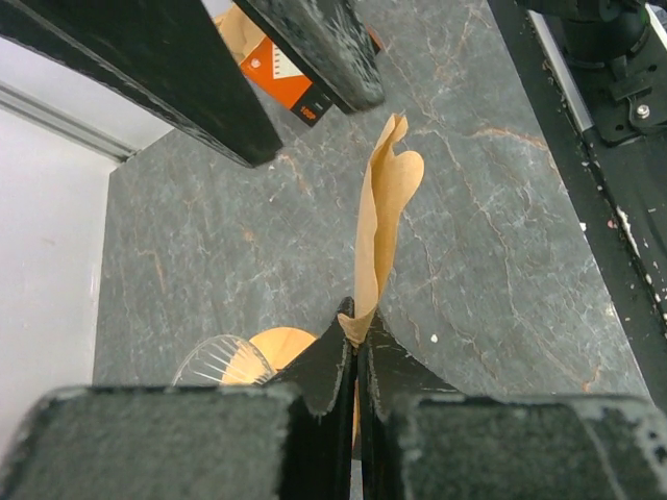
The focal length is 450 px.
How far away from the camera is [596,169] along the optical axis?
0.368 meters

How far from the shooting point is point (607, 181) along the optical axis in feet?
1.178

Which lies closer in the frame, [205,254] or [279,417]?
[279,417]

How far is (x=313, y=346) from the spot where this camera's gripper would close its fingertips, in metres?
0.050

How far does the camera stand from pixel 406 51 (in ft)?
1.732

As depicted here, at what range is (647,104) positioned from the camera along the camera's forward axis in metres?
0.347

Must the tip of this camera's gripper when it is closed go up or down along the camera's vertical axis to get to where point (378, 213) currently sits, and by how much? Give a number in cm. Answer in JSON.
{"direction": "up", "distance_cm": 2.8}

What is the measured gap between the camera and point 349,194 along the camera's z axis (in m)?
0.517

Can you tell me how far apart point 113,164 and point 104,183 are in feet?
0.159

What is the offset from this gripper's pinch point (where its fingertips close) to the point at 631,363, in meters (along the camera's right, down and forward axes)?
(0.211, 0.065, 0.167)

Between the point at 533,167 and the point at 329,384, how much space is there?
38.5 cm

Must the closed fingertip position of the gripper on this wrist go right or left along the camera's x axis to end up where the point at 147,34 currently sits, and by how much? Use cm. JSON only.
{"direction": "left", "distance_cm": 4.6}

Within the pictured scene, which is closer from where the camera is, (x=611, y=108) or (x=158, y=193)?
(x=611, y=108)

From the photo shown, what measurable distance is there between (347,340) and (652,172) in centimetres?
35.4

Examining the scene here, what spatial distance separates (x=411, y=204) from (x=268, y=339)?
0.709ft

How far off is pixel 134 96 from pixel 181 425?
0.080m

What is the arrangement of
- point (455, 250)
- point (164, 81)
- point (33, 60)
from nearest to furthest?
point (164, 81) → point (455, 250) → point (33, 60)

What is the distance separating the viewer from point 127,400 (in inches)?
1.35

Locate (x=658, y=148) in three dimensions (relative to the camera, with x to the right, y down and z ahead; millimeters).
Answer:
(260, -82, 340)

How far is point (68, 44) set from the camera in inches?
3.25

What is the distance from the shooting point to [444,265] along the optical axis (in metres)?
0.424

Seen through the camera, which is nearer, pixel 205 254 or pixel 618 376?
pixel 618 376

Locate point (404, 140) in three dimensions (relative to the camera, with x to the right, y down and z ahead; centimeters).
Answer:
(7.9, -12.1, 49.3)

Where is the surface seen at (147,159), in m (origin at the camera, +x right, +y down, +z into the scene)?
(-0.321, -0.157, 0.802)

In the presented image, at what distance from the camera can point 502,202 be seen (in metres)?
0.408

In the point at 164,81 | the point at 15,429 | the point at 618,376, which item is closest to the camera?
the point at 164,81

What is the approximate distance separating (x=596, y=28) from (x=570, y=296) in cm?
21.6
